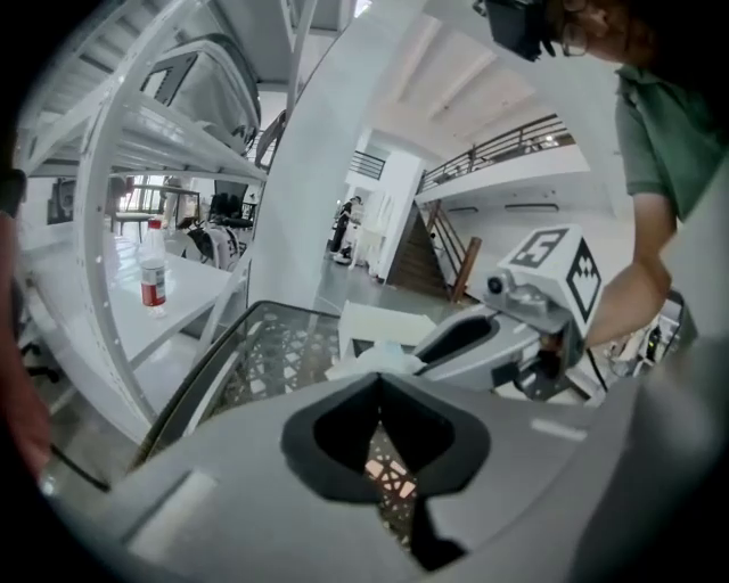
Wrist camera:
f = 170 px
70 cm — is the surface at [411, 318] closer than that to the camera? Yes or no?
Yes.
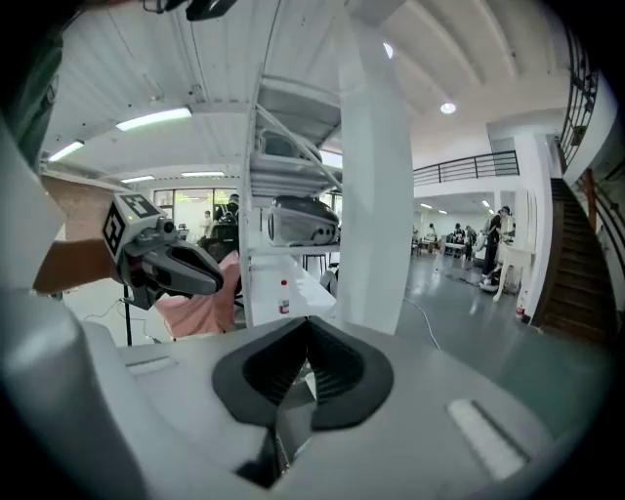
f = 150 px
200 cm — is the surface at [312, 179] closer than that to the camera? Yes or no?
Yes.
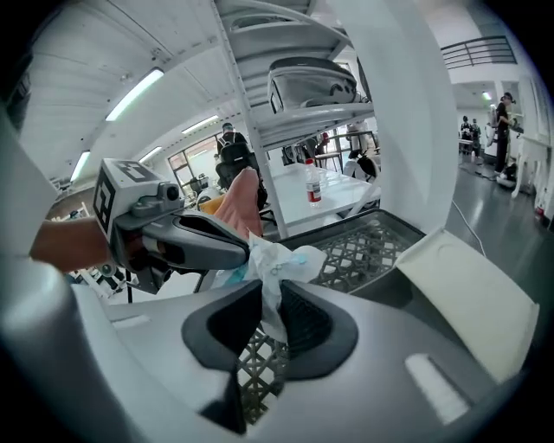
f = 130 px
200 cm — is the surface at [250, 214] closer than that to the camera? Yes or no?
Yes.
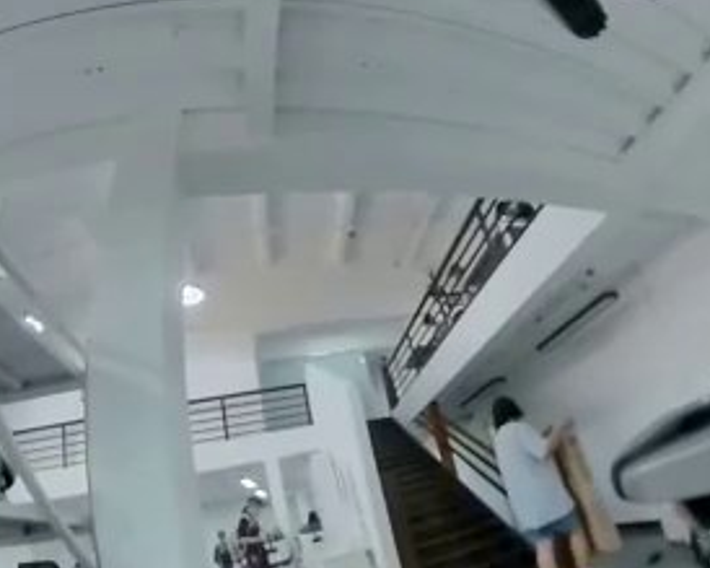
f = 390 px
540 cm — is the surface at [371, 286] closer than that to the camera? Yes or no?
No.
